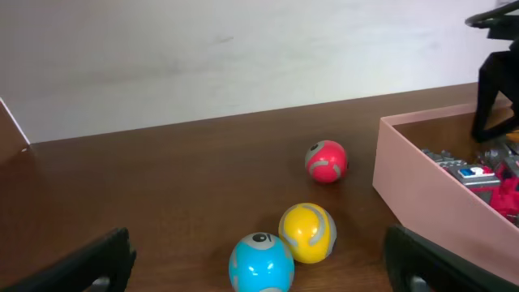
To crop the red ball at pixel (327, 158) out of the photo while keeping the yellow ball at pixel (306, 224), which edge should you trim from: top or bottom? Top
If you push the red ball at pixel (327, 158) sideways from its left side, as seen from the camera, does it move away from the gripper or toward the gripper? Away from the gripper
